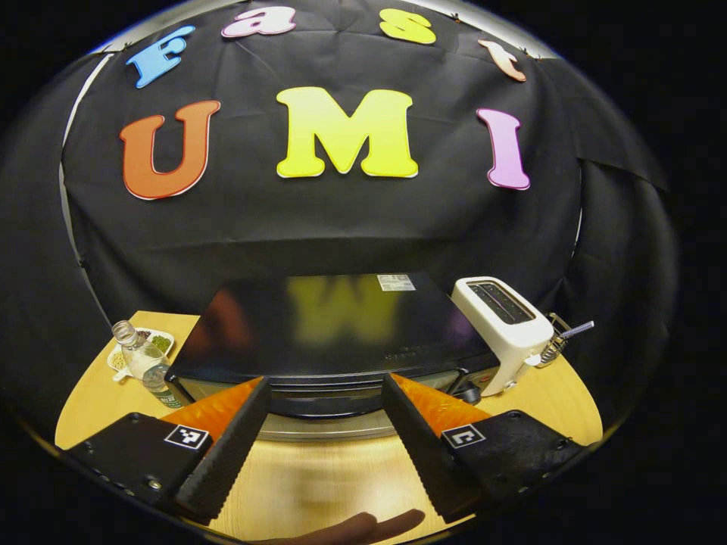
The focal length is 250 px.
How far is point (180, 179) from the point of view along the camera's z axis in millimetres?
415

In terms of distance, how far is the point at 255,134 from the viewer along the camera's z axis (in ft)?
1.390

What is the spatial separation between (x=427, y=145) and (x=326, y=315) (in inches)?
20.30

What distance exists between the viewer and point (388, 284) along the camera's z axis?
327mm

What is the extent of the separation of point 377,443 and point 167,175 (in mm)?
748

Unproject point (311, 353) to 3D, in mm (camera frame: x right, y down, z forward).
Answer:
(-44, 81, 197)

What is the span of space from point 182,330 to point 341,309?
0.450m

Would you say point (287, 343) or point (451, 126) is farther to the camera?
point (451, 126)

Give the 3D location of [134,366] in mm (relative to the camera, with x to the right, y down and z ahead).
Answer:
(-258, 125, 162)

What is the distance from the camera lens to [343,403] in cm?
16.4

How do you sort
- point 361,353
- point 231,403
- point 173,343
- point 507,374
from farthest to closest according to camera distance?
point 173,343 → point 507,374 → point 361,353 → point 231,403

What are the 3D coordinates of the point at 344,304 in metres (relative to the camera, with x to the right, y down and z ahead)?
(-0.021, 0.042, 0.275)

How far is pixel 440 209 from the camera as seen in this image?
1.856 feet

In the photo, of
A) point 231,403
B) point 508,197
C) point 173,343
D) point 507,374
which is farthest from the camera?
point 508,197

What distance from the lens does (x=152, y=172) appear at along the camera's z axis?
377 mm

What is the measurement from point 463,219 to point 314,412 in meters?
0.590

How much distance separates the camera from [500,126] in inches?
18.48

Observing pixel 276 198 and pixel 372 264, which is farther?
pixel 372 264

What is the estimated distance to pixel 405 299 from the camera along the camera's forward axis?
0.951 feet

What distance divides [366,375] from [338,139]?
0.530 m

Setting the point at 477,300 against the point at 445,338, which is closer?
the point at 445,338

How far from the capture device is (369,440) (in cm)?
26.3

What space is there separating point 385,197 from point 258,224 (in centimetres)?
30.5
